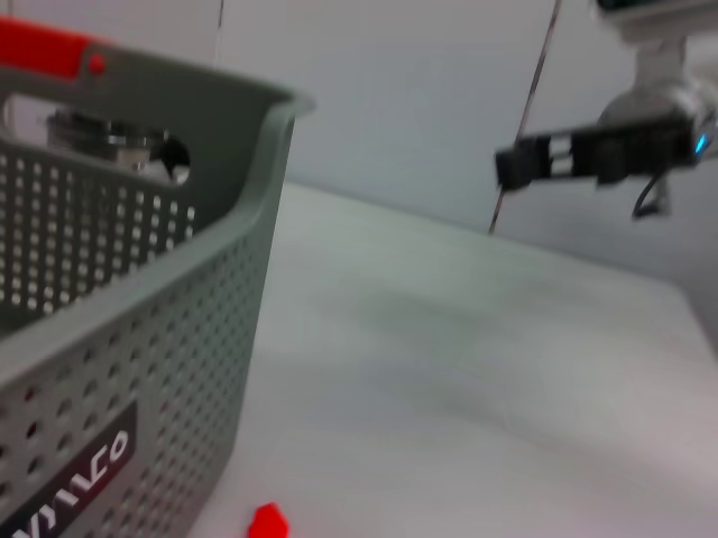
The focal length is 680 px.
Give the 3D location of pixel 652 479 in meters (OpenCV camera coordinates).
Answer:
(0.181, 0.124, 0.417)

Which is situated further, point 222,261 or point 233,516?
point 233,516

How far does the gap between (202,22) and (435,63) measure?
27.3 centimetres

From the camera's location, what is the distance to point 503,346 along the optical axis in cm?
54.7

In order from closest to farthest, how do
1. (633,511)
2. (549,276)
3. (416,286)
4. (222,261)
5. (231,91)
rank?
(222,261), (231,91), (633,511), (416,286), (549,276)

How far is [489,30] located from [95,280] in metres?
0.55

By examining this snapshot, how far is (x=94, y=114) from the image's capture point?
34.9 centimetres

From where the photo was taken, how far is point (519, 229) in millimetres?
829

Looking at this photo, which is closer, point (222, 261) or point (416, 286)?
point (222, 261)

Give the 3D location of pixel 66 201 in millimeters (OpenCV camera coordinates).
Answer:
(-153, -39, 370)

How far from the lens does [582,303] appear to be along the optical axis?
2.205ft

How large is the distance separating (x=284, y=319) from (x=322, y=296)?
0.204 ft

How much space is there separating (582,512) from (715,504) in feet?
0.30

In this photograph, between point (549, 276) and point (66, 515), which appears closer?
point (66, 515)

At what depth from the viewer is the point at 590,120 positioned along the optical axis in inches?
30.28

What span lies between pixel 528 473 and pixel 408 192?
50.0cm

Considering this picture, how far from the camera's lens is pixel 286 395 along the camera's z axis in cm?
42.6

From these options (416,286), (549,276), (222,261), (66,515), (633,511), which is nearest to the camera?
(66,515)

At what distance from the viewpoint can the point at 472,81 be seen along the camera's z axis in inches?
30.85

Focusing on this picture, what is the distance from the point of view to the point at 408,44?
2.578ft

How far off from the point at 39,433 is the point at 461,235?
679mm

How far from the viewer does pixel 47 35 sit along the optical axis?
0.35m

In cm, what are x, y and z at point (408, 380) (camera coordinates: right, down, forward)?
(3.9, 7.4, 47.1)
